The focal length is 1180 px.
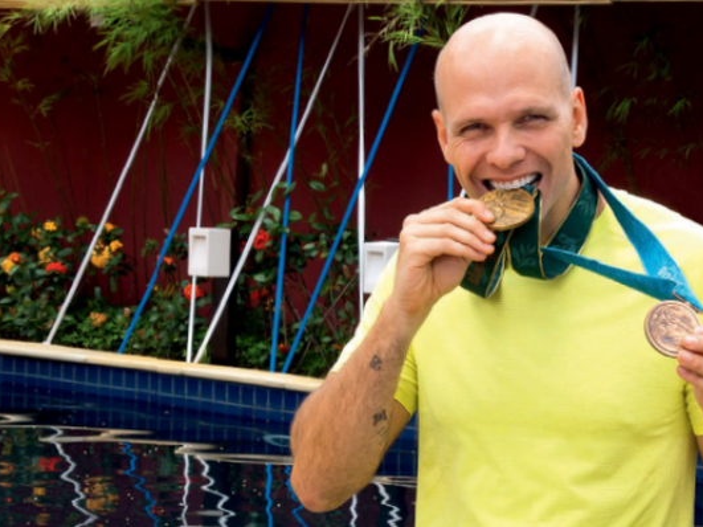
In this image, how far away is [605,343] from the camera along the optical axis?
1.53 meters

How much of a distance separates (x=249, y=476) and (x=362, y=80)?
2.37m

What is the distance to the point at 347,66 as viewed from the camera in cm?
720

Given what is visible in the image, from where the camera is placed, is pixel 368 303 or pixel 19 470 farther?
pixel 19 470

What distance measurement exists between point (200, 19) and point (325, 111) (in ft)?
3.02

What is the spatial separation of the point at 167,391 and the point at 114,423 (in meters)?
0.57

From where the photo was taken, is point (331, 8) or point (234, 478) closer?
point (234, 478)

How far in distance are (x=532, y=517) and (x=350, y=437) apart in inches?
10.8

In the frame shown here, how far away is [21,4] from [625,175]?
3.58m

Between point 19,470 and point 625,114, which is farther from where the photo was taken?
point 625,114

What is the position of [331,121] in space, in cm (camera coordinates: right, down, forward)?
(-12, -87, 723)

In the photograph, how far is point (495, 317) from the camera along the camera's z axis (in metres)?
1.60

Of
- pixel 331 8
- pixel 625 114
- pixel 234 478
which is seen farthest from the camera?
pixel 331 8

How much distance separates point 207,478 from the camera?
4.54 meters

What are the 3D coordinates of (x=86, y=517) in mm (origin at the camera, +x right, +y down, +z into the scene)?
(-882, 845, 3917)

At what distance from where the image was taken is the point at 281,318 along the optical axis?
22.3ft

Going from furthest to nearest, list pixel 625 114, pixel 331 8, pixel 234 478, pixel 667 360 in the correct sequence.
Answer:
pixel 331 8
pixel 625 114
pixel 234 478
pixel 667 360

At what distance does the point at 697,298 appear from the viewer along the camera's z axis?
148cm

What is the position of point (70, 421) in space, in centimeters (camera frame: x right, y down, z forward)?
(-135, 76, 564)

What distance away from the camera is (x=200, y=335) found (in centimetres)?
674

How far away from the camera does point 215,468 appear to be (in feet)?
15.5

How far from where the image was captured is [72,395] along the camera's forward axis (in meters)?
6.42

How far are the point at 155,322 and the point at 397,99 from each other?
1.97 m
